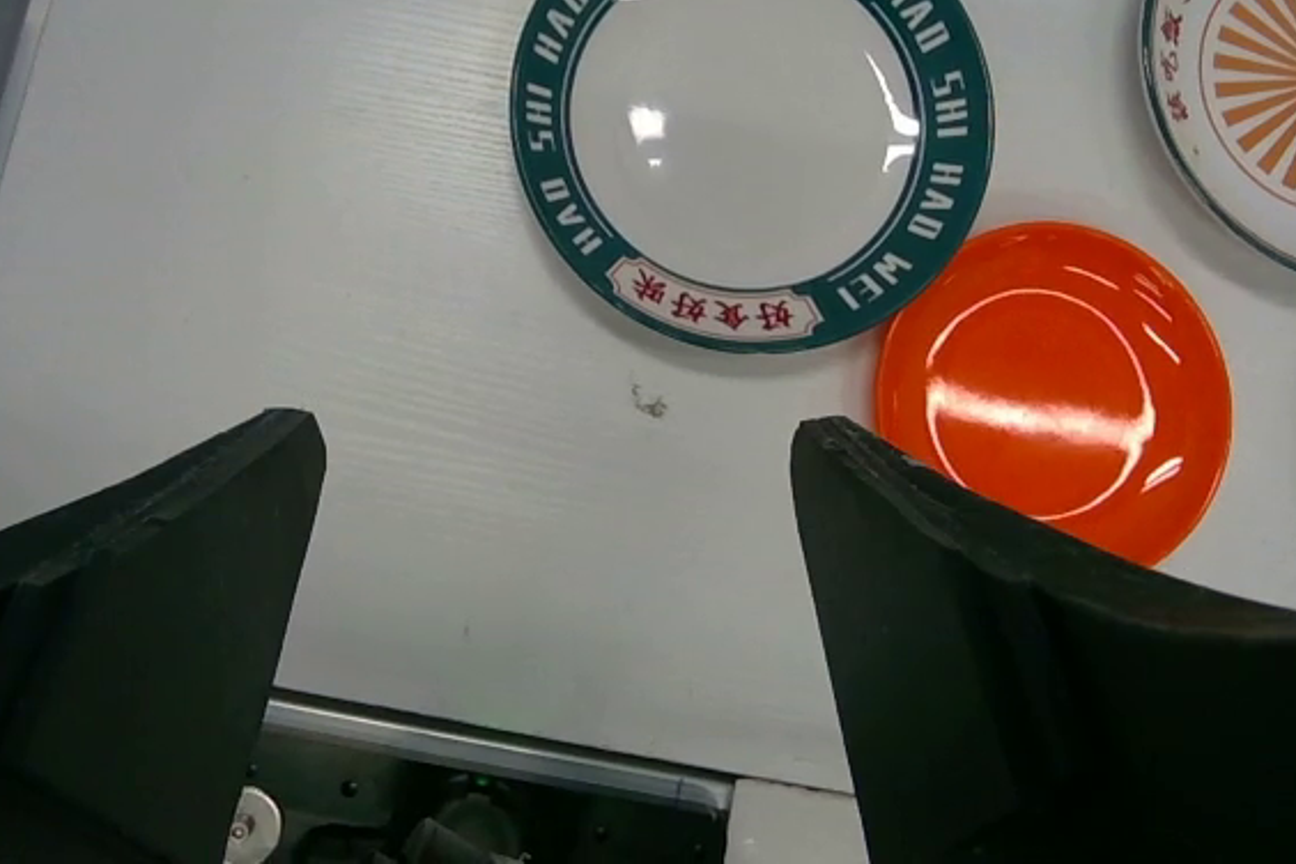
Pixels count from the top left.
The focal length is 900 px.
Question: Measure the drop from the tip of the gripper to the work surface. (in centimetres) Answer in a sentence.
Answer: The tips are 22.3 cm up.

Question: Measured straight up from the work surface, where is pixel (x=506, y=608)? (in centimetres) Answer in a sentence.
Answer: It's 0.0 cm up.

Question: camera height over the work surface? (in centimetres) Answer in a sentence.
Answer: It's 37.3 cm up.

